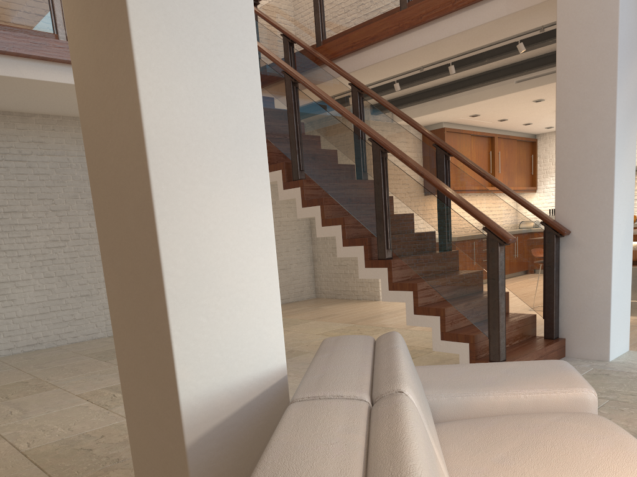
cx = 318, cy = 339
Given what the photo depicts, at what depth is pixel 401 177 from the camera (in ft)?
14.1

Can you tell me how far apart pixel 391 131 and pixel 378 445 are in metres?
4.82

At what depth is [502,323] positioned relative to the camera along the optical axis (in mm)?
3896

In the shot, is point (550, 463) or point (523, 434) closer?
point (550, 463)

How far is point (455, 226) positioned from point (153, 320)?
2864mm

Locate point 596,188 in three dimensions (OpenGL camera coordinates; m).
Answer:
(2.13, 1.16, -4.15)

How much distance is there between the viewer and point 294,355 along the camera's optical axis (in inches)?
213

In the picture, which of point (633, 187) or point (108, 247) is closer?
point (108, 247)

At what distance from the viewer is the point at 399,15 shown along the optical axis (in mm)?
5279

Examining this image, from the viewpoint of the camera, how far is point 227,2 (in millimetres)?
1702

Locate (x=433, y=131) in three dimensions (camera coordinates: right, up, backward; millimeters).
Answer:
(1928, 3491, -9111)

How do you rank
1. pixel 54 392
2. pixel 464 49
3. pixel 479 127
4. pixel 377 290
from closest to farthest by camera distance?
1. pixel 54 392
2. pixel 464 49
3. pixel 377 290
4. pixel 479 127

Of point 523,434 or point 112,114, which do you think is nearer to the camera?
point 112,114

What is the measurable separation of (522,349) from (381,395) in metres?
3.10

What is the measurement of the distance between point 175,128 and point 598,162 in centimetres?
363

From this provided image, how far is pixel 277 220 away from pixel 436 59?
164 inches

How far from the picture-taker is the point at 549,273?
4439mm

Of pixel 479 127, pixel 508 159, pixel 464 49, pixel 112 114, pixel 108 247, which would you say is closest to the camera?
pixel 112 114

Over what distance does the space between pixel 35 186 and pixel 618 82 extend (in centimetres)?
627

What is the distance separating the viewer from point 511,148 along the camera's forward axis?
10537 mm

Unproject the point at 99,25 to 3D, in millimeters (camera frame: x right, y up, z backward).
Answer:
(-654, 941, -1621)

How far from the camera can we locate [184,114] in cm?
164

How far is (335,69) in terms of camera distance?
223 inches
